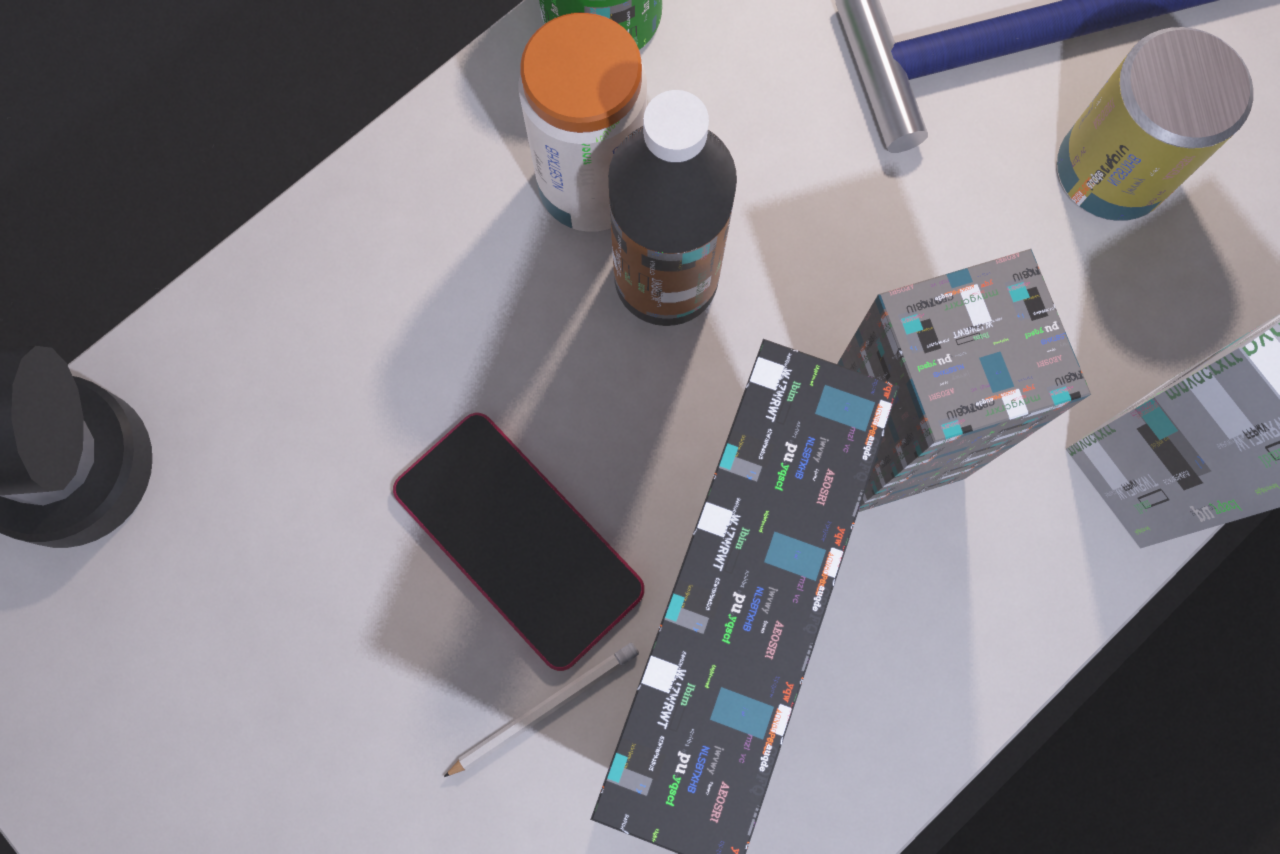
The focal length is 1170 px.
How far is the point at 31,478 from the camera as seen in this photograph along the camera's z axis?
0.578 m

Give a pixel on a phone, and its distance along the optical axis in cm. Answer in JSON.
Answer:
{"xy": [519, 541], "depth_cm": 69.2}

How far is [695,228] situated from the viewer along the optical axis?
0.588 metres

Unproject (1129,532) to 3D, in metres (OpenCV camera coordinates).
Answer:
(0.293, 0.063, 0.699)

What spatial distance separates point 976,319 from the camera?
1.694ft

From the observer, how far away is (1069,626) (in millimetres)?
688

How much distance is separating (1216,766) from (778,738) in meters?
0.828

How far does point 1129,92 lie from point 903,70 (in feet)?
0.489

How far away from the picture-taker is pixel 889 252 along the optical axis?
0.741 meters

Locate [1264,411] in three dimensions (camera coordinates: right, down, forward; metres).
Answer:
(0.275, -0.007, 0.515)

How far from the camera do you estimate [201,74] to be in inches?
67.96

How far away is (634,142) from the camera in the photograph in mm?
576

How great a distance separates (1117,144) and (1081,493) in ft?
0.675

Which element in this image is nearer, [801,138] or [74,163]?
[801,138]

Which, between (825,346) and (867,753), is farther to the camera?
(825,346)

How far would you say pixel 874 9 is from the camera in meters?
0.751

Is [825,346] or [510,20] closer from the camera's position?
[825,346]

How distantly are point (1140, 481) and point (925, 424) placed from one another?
0.698 feet

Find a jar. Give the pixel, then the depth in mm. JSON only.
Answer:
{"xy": [580, 112], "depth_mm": 603}
